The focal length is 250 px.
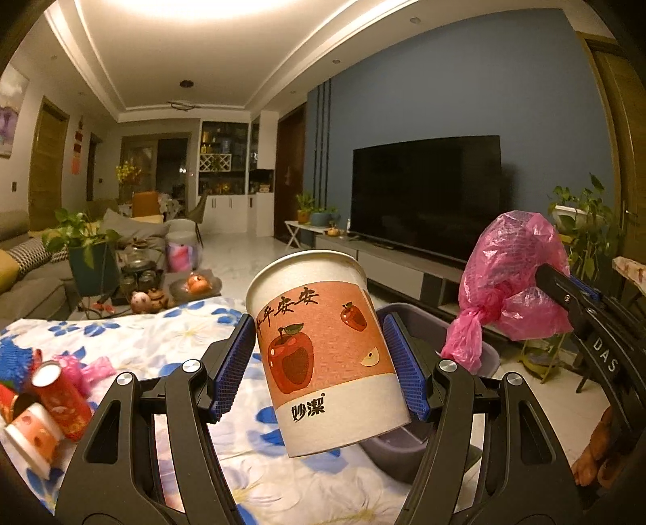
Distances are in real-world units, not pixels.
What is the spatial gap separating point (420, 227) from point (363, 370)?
1.810m

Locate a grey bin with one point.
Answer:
(408, 323)

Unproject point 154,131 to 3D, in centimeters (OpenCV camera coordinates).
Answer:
(-336.4, -254.4, 365.2)

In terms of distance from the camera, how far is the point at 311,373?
0.079 metres

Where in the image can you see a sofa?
(32,300)

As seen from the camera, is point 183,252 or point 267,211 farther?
point 267,211

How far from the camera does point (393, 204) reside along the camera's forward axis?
1931 millimetres

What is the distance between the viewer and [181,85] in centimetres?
272.7

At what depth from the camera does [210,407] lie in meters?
0.059

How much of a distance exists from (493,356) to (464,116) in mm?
1782

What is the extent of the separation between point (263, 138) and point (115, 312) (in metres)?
4.338

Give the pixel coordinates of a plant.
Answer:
(89, 259)

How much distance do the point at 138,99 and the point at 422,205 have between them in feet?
15.621

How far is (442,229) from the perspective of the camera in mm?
1551

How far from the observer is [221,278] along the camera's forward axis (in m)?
2.319

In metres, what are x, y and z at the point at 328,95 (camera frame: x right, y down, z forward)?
(0.100, -2.151, 2.762)

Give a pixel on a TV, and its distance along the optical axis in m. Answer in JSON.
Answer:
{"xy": [424, 202], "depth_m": 1.653}

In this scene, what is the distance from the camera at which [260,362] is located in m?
0.327

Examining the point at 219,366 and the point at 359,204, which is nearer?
the point at 219,366

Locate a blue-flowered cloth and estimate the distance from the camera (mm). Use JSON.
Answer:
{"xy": [162, 339], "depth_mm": 346}

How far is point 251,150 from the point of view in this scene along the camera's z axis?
4607 mm

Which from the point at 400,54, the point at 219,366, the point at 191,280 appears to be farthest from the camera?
the point at 400,54

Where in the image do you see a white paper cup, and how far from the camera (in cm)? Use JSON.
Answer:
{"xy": [323, 347], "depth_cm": 8.4}
